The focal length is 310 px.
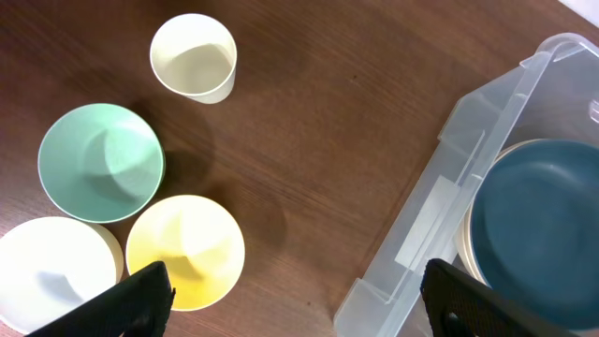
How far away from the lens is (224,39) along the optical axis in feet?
0.98

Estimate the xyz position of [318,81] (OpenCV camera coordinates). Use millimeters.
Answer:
(22, -109, 378)

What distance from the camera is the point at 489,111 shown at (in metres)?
0.29

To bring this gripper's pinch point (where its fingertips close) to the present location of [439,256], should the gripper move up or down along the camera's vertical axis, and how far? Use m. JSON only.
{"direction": "down", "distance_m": 0.040}

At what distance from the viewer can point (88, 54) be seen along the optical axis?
34.9cm

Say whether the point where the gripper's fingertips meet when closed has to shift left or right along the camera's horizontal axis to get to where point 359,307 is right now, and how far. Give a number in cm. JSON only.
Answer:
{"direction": "right", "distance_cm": 6.6}

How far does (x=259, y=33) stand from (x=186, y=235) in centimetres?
25.9

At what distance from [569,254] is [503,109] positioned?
0.770ft

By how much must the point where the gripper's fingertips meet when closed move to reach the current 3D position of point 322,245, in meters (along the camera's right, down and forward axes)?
(0.028, 0.060, 0.281)

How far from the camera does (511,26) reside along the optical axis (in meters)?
0.41

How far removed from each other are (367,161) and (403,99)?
9.3 cm

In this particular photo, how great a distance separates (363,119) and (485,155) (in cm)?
15.3

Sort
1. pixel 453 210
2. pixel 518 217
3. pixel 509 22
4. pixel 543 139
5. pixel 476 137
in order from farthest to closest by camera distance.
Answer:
1. pixel 509 22
2. pixel 518 217
3. pixel 543 139
4. pixel 476 137
5. pixel 453 210

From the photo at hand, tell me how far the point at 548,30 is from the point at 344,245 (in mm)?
406

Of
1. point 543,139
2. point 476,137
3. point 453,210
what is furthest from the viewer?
point 543,139

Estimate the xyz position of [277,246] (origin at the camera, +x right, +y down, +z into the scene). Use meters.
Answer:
(-0.028, 0.094, 0.370)

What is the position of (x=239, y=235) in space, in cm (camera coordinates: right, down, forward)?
(-6.8, 7.3, 33.6)

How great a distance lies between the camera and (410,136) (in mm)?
390

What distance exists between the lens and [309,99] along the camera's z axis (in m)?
0.38

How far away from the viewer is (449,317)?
8.2cm

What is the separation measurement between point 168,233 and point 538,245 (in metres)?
0.45

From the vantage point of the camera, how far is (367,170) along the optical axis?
15.10 inches

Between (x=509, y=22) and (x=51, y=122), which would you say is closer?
(x=51, y=122)

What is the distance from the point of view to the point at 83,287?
343mm

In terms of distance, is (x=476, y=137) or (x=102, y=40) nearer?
(x=476, y=137)

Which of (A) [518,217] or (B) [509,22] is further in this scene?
(B) [509,22]

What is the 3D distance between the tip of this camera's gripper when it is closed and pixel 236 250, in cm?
26.8
